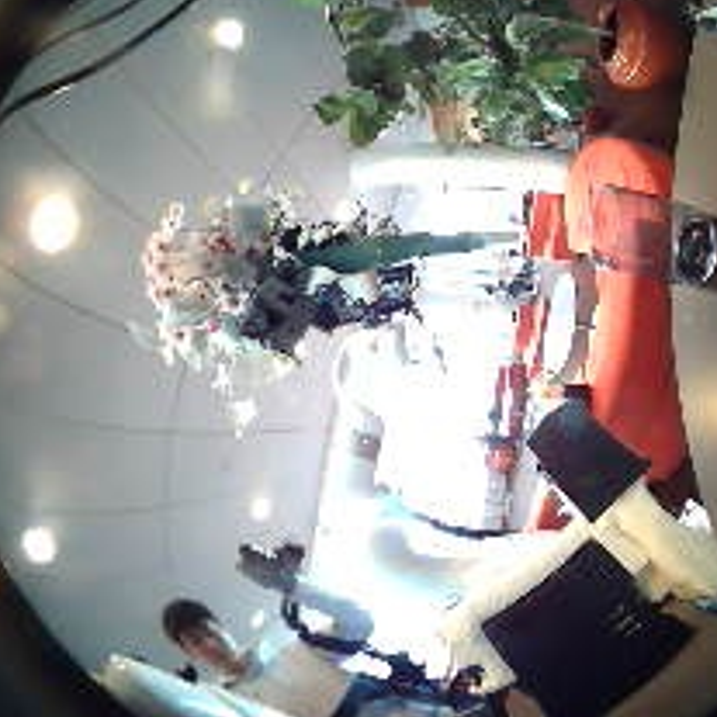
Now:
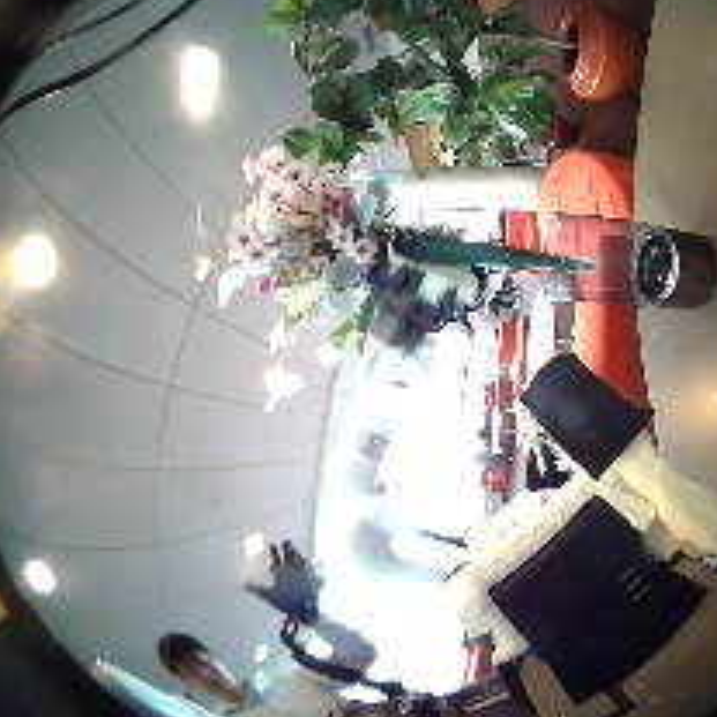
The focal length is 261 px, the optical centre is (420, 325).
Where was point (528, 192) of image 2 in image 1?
[557, 175]
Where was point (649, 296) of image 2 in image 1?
[686, 275]
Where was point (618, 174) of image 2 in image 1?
[652, 164]
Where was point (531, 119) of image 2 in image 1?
[572, 100]
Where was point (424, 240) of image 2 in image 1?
moved
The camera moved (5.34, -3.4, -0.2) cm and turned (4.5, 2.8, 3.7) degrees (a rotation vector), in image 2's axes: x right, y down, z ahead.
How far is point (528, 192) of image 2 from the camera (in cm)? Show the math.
In image 1: (557, 175)
Lens distortion: too large to triangulate
Depth ≈ 240.1 cm
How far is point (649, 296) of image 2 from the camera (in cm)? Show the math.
In image 1: (686, 275)
Lens distortion: too large to triangulate
Depth ≈ 28.5 cm
